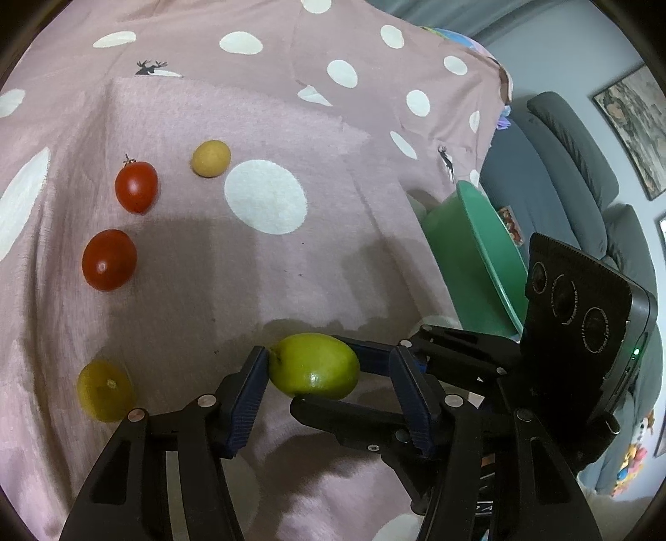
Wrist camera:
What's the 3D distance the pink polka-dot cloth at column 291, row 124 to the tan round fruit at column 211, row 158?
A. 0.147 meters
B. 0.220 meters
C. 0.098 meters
C

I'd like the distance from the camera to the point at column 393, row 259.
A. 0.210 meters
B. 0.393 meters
A

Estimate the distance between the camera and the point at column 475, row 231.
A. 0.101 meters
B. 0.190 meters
B

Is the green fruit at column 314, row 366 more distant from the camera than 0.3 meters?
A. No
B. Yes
A

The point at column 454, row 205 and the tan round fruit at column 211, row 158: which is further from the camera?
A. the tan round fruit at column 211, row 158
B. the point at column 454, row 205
B

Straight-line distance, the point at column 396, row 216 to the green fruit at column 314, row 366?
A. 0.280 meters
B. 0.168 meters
B

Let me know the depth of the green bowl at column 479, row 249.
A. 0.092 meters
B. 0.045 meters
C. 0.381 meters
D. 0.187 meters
D

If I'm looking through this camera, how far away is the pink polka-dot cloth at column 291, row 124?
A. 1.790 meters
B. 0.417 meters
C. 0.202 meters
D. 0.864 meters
C

